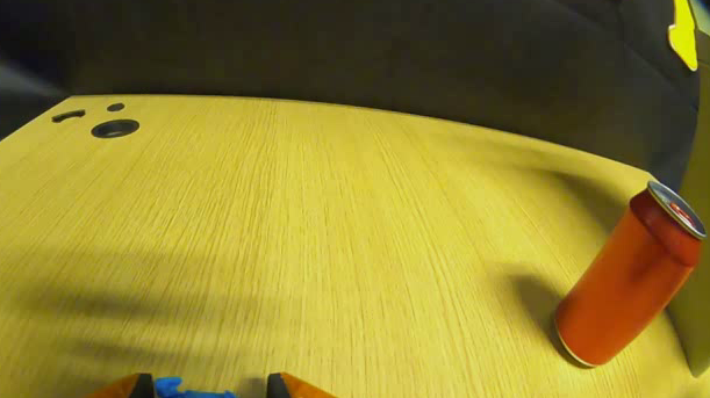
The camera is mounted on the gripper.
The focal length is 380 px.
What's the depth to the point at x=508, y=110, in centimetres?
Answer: 50.4 cm
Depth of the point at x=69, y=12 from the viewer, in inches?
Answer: 11.2 in
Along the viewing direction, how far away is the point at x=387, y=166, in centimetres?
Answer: 36.1 cm
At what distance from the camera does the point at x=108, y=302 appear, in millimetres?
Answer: 150 mm
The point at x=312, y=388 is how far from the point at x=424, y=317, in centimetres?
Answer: 9.5 cm
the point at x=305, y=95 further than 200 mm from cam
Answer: yes
